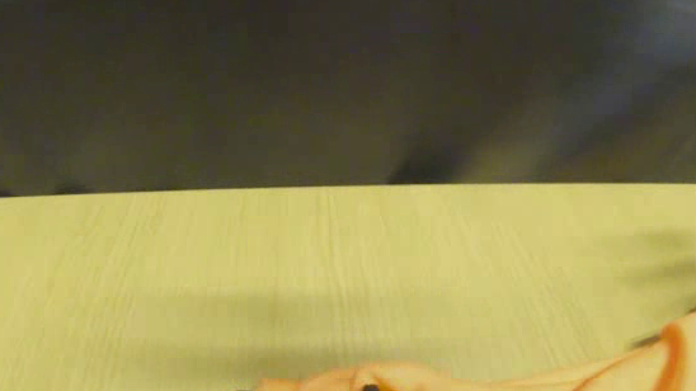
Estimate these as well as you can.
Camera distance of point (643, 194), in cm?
33.1 cm
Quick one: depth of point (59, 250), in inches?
8.7 in
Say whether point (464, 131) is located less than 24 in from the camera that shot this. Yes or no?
Yes
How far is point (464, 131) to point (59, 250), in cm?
29.9 cm
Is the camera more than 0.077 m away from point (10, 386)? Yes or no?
Yes
